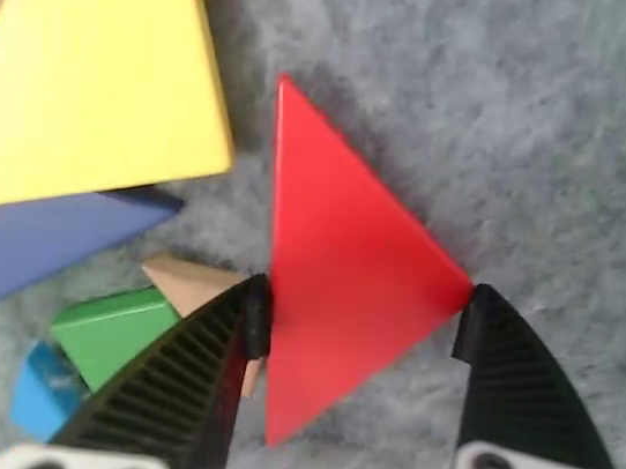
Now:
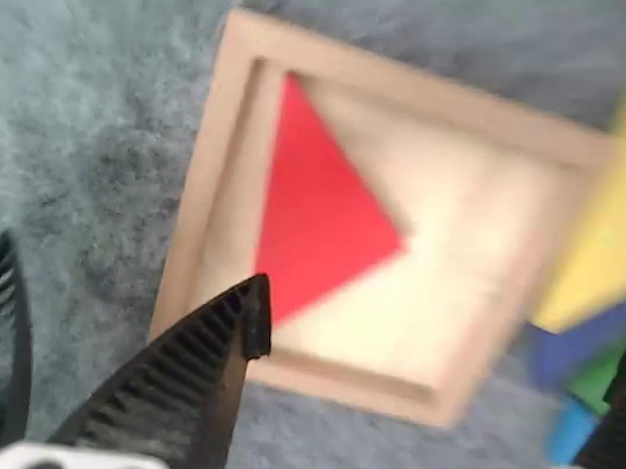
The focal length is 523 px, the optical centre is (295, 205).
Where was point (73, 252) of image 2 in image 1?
out of view
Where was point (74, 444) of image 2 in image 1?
on the gripper
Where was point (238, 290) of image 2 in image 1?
on the gripper
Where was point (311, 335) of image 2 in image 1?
out of view
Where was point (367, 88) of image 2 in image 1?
out of view
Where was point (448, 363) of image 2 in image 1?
out of view
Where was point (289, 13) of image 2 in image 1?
out of view
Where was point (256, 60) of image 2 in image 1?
out of view
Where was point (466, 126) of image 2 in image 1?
out of view
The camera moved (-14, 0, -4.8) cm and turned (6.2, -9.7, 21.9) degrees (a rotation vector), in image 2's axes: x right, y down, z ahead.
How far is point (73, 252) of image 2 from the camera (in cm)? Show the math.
In image 1: out of view, so can't triangulate
Depth ≈ 18.5 cm
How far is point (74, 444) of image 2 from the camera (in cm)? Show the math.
In image 1: it moves with the camera, so can't triangulate
Depth ≈ 7.7 cm
